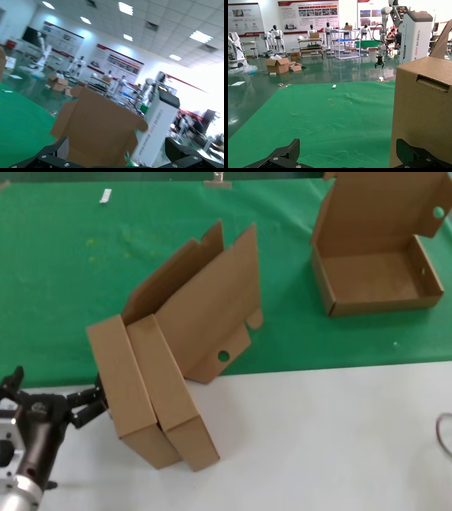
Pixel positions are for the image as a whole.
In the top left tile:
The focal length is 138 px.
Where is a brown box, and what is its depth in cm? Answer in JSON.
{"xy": [101, 129], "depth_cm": 49.5}
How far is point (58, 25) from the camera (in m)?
6.303
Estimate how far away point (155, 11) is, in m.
3.775
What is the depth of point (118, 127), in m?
0.488
